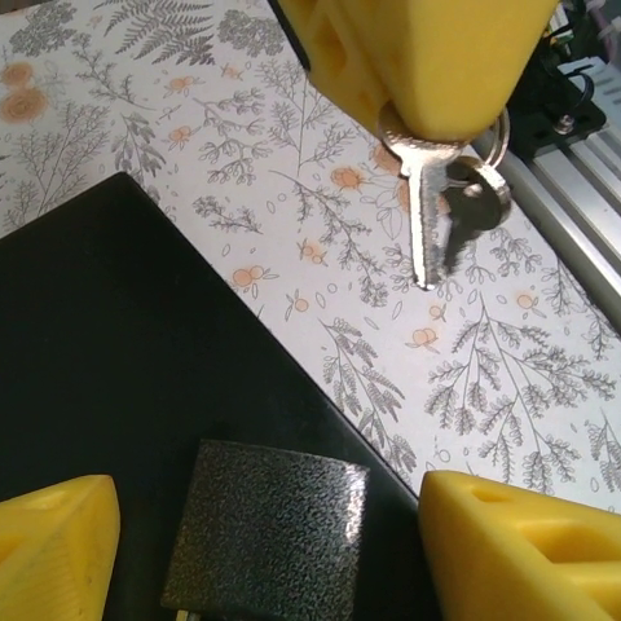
- Suppose a tracker confused the two and placed the padlock located at <268, 528> at the key located at <421, 232>'s location. In the image, is its error toward the left or right?
- right
- If this photo were rotated 180 degrees, which side of the key located at <421, 232> would the padlock located at <268, 528> be on: right or left?
- right
